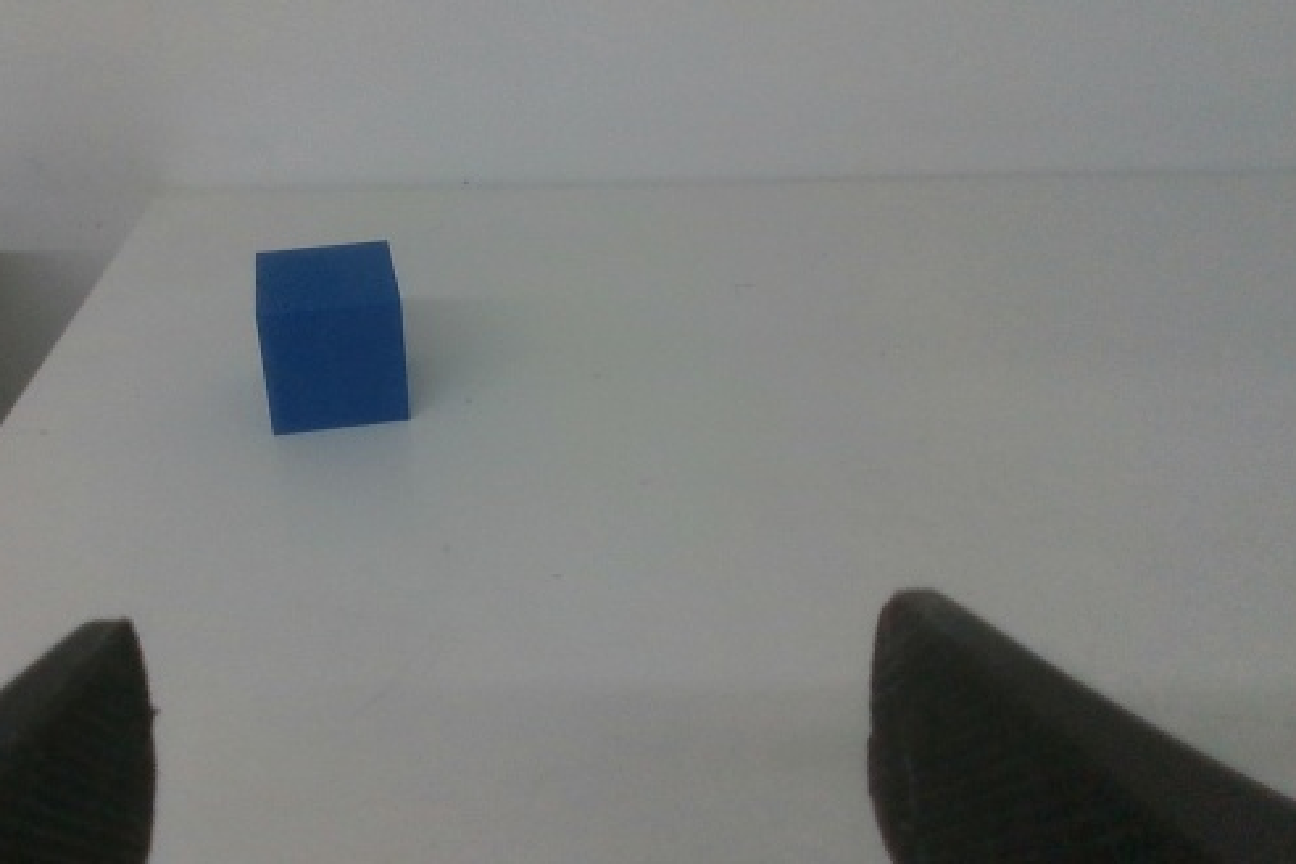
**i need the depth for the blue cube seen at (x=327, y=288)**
It's 43.8 centimetres away.

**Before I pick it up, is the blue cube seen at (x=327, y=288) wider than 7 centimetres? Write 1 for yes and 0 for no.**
0

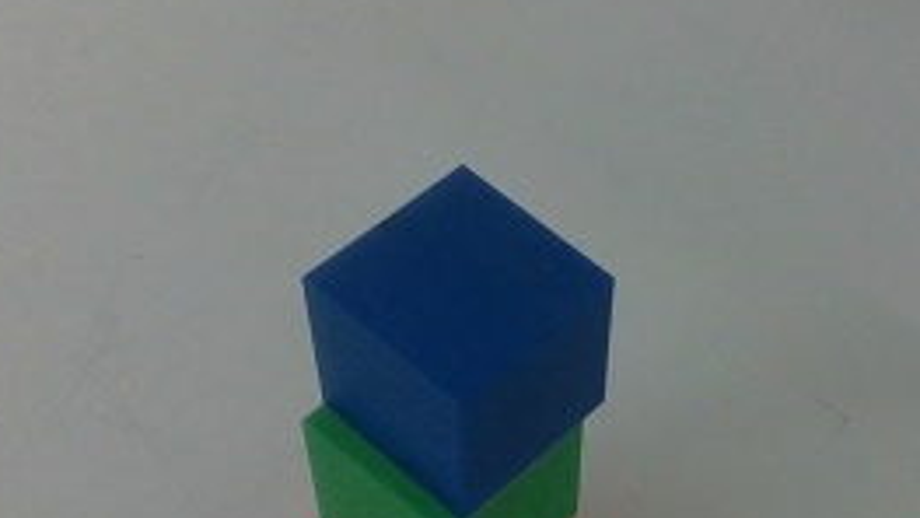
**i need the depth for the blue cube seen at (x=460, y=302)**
It's 34.8 centimetres away.

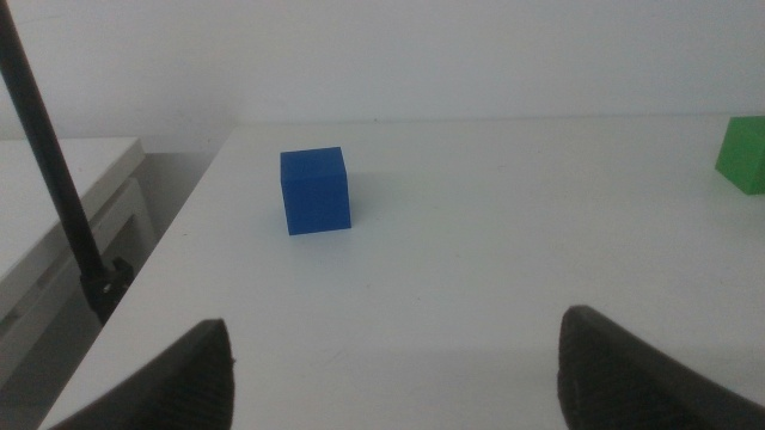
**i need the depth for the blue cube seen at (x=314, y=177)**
It's 42.1 centimetres away.

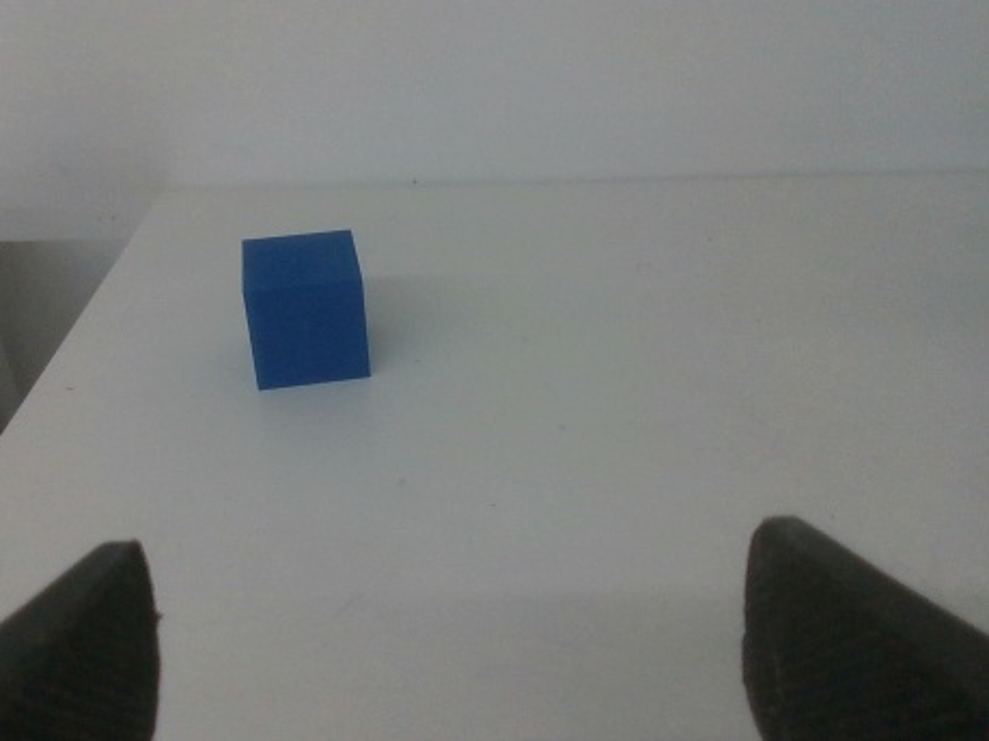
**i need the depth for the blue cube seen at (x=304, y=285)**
It's 42.0 centimetres away.

